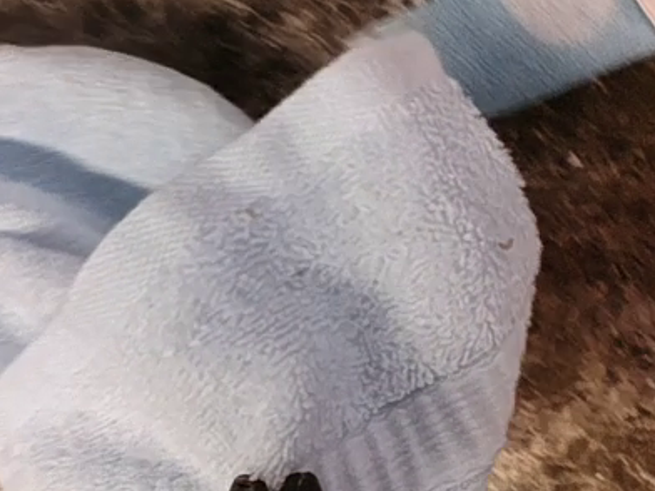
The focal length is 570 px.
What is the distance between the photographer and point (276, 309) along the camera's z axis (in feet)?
0.351

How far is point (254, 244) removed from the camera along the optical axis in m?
0.110

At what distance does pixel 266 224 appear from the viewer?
0.360 feet

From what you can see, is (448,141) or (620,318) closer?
(448,141)

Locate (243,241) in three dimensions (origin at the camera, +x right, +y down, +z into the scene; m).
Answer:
(-0.016, -0.001, 0.110)

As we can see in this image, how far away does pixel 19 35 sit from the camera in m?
0.218

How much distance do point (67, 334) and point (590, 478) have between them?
170 millimetres

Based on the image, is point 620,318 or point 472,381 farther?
point 620,318

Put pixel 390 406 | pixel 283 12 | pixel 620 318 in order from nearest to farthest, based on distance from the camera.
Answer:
pixel 390 406, pixel 620 318, pixel 283 12

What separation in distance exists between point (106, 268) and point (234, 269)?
0.095 ft

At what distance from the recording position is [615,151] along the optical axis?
17.0 cm

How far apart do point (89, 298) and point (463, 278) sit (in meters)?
0.076

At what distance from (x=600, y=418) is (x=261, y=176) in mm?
142

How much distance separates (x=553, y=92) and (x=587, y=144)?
0.022 metres

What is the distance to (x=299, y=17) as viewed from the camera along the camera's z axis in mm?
192

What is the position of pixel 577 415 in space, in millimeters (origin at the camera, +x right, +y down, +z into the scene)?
(84, 57, 174)

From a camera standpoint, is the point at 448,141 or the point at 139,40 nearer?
the point at 448,141

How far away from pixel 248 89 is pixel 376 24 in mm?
51

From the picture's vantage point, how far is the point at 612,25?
6.17 inches

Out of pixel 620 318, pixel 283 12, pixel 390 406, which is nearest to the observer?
pixel 390 406

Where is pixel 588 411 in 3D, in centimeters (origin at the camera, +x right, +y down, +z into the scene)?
(8.8, 5.6, 17.4)

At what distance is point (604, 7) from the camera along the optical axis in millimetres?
157

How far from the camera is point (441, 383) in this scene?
0.101 meters
